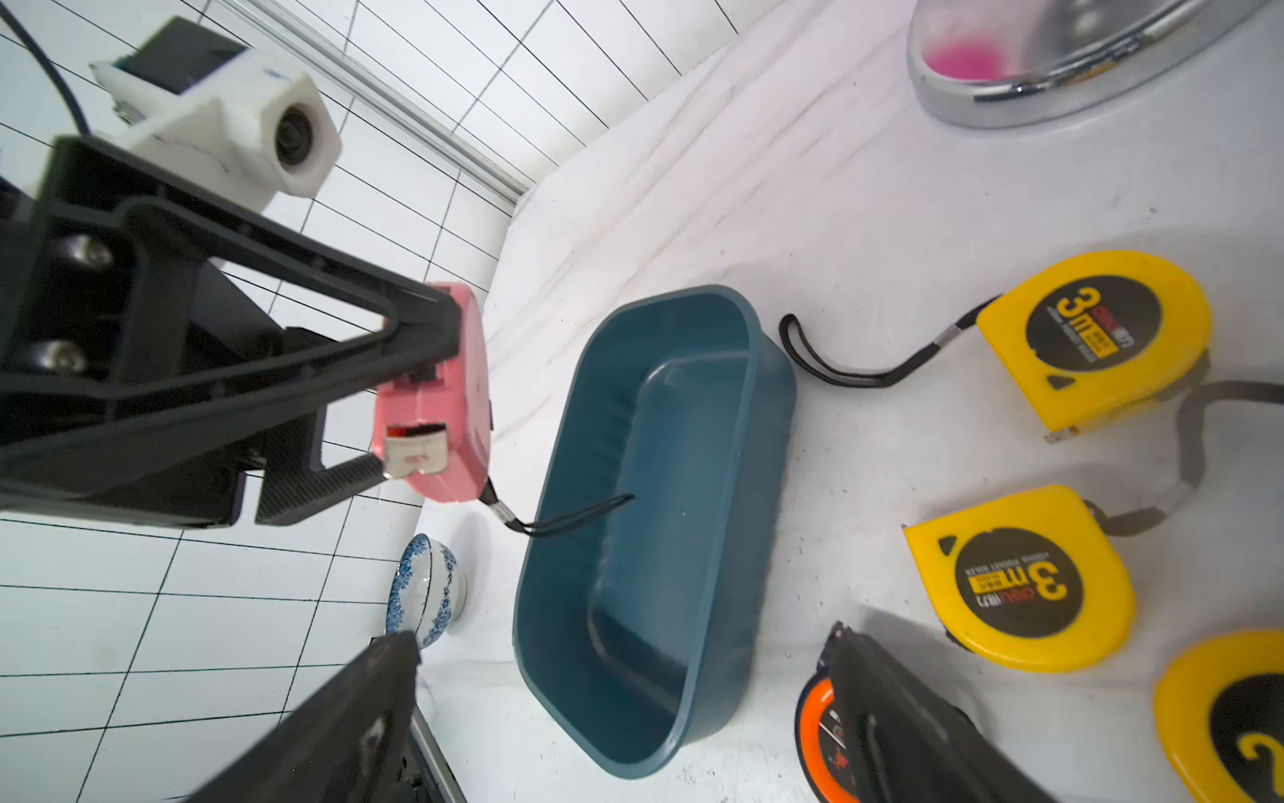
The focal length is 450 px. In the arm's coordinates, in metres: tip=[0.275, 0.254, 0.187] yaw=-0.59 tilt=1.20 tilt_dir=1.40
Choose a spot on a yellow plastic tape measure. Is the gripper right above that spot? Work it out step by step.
Yellow plastic tape measure: at (1023, 573)
Where the gripper would land: (909, 683)
Gap right in the picture: about 0.055 m
Gap up in the picture: about 0.030 m
Picture right, in the arm's axes = (cos(yaw), sin(yaw)) = (cos(-0.59), sin(-0.59)) = (0.831, -0.556)
Picture up, in the arm's axes = (-sin(yaw), cos(yaw)) = (0.556, 0.831)
Move = gap right * picture right + gap up * picture up = 0.055 * (0.831, -0.556) + 0.030 * (0.556, 0.831) = (0.062, -0.006) m
Goal = tip + move = (0.275, 0.254) + (0.062, -0.006) = (0.337, 0.248) m
Distance to move = sqrt(0.062^2 + (-0.006)^2) = 0.062 m
Lined up (within 0.02 m)? 0.062 >= 0.02, so no
